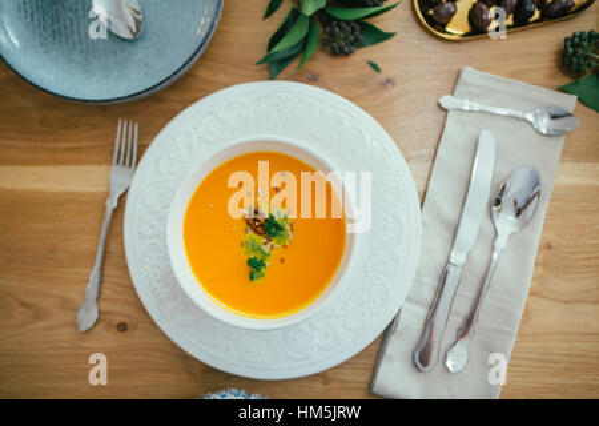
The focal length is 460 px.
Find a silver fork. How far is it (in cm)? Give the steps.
Position in the image: (117, 189)
Edge pixels: (83, 330), (131, 123)
Apparent span = sqrt((131 - 83)^2 + (330 - 123)^2) = 212 px
Actual span: about 20.6 cm
Depth = focal length * actual span / apparent span = 460 * 20.6 / 212 = 44.7 cm
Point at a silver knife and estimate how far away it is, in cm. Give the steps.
Position in the image: (457, 253)
Edge pixels: (422, 370), (491, 133)
Apparent span = sqrt((491 - 422)^2 + (370 - 133)^2) = 247 px
Actual span: about 23.1 cm
Depth = focal length * actual span / apparent span = 460 * 23.1 / 247 = 43.0 cm
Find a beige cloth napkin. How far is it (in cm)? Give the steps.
Position in the image: (441, 240)
Edge pixels: (433, 397), (513, 80)
Apparent span = sqrt((513 - 433)^2 + (397 - 80)^2) = 327 px
Actual span: about 31.1 cm
Depth = focal length * actual span / apparent span = 460 * 31.1 / 327 = 43.7 cm
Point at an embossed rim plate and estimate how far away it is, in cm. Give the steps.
Position in the image: (373, 249)
Edge pixels: (234, 87), (320, 369)
Apparent span = sqrt((320 - 234)^2 + (369 - 87)^2) = 295 px
Actual span: about 26.5 cm
Depth = focal length * actual span / apparent span = 460 * 26.5 / 295 = 41.3 cm
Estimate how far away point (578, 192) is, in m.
0.45
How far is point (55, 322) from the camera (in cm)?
45.6
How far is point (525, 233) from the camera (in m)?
0.44
